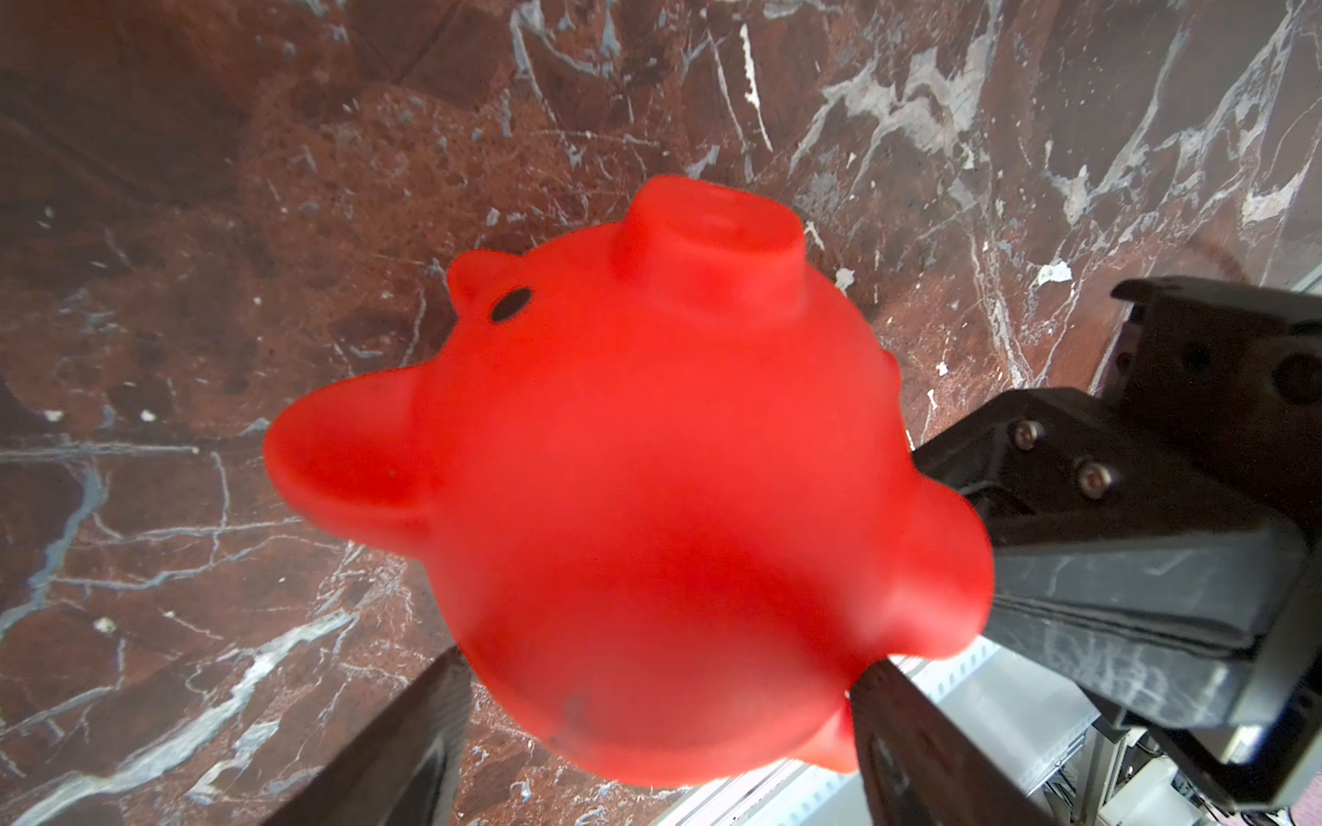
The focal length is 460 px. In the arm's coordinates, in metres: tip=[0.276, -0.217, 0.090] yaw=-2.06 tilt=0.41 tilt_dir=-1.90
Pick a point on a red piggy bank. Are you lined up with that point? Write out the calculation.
Red piggy bank: at (663, 506)
Where the gripper would land: (568, 476)
Error right in the image ≈ -0.004 m
Error up in the image ≈ 0.046 m (as if seen from straight overhead; perspective puts the point's pixel below the landing spot)
Image right, in the arm's axes = (cos(yaw), sin(yaw)) = (cos(-2.06), sin(-2.06)) = (-0.470, -0.883)
Image up, in the arm's axes = (-sin(yaw), cos(yaw)) = (0.883, -0.470)
Move = error right × image right + error up × image up = -0.004 × (-0.470, -0.883) + 0.046 × (0.883, -0.470) = (0.042, -0.018) m
Target = tip + move = (0.276, -0.217) + (0.042, -0.018) = (0.318, -0.235) m
Length of the move = √(0.042² + (-0.018)²) = 0.046 m
Lined up (within 0.02 m)? 0.046 ≥ 0.02, so no
